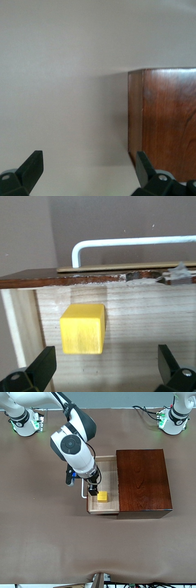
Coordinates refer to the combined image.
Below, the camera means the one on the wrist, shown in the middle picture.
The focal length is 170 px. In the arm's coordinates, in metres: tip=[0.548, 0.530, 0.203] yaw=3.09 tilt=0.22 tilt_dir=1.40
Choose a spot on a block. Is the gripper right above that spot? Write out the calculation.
Block: at (83, 328)
Going straight down, the gripper lands at: (111, 309)
Error right in the picture ≈ -0.028 m
Error up in the picture ≈ 0.003 m
Picture right, in the arm's axes = (cos(yaw), sin(yaw)) = (cos(3.09), sin(3.09)) = (-0.999, 0.052)
Picture up, in the arm's axes = (-sin(yaw), cos(yaw)) = (-0.052, -0.999)
Move = error right × picture right + error up × picture up = -0.028 × (-0.999, 0.052) + 0.003 × (-0.052, -0.999) = (0.028, -0.004) m
Target = tip + move = (0.548, 0.530) + (0.028, -0.004) = (0.576, 0.526) m
Length of the move = √(0.028² + (-0.004)²) = 0.028 m
Lined up (within 0.02 m)? 0.028 ≥ 0.02, so no
